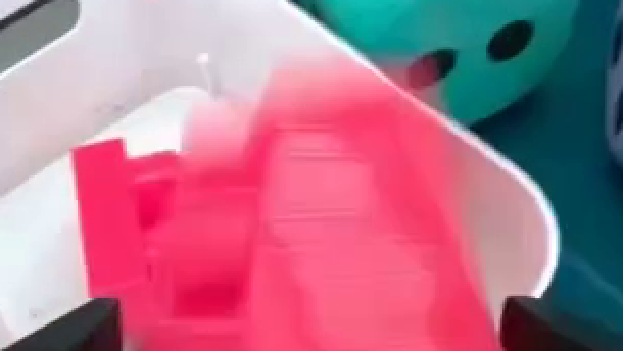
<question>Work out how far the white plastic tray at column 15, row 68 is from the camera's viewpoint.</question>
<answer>9.4 in.</answer>
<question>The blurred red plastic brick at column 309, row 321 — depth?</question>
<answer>3.9 in.</answer>
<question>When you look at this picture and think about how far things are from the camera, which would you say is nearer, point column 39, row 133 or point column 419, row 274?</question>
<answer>Point column 419, row 274.</answer>
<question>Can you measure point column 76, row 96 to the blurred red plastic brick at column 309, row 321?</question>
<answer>7.6 in.</answer>
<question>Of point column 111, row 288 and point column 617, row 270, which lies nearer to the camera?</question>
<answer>Point column 111, row 288.</answer>
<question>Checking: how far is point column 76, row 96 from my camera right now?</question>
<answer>10.2 in.</answer>
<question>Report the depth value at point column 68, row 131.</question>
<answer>10.4 in.</answer>
